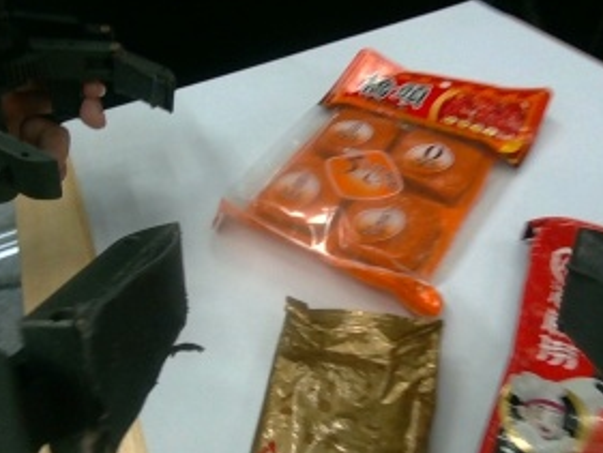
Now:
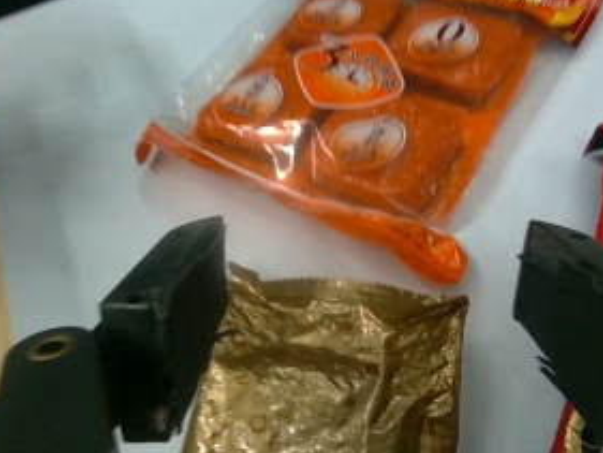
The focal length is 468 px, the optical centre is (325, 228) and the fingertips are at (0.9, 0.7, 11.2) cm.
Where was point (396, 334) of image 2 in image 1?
[397, 346]
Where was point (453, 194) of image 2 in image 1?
[434, 261]
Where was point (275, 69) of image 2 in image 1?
[313, 169]
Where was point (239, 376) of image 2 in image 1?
[298, 366]
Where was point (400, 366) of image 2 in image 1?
[399, 364]
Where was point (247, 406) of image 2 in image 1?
[304, 384]
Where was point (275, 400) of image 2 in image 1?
[322, 381]
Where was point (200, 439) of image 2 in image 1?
[274, 401]
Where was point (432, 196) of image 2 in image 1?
[420, 261]
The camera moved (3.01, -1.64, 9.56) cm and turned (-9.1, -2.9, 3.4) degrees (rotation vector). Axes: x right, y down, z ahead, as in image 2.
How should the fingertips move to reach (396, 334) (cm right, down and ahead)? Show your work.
Same point in image 1: (397, 346)
Lens distortion: small
Corrected for the turn = (397, 346) rotated by (9.1, 2.9, -3.4) degrees = (424, 265)
Shift in y = 265 − 334 = -69 px
Pixels from centre = 265 − 228 = 37 px
Depth = (focal length × move down − pixels from centre × move ahead) / shift = (468 × (-1.64) − 37 × 9.56) / (-69) = (-767.52 − 353.72) / (-69) = -1121.24 / (-69) = 16.2 cm
Right of the camera = (x − centre x) × depth / focal length = (396 − 325) × 16.2 / 468 = 2.5 cm
Down from the camera = (y − centre y) × depth / focal length = (334 − 228) × 16.2 / 468 = 3.7 cm
Offset = (right, down, depth) − fingertips = (2.5, 3.7, 16.2) − (0.9, 0.7, 11.2) = (1.6, 3.0, 5.0) cm
Between the fingers? no
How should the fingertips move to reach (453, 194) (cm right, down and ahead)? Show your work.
Same point in image 1: (434, 261)
Lens distortion: small
Corrected for the turn = (434, 261) rotated by (9.1, 2.9, -3.4) degrees = (459, 179)
Shift in y = 179 − 194 = -15 px
Pixels from centre = 179 − 228 = -49 px
Depth = (focal length × move down − pixels from centre × move ahead) / shift = (468 × (-1.64) − (-49) × 9.56) / (-15) = (-767.52 − (-468.44)) / (-15) = -299.08 / (-15) = 19.9 cm
Right of the camera = (x − centre x) × depth / focal length = (453 − 325) × 19.9 / 468 = 5.4 cm
Down from the camera = (y − centre y) × depth / focal length = (194 − 228) × 19.9 / 468 = -1.4 cm
Offset = (right, down, depth) − fingertips = (5.4, -1.4, 19.9) − (0.9, 0.7, 11.2) = (4.5, -2.1, 8.7) cm
Between the fingers? no
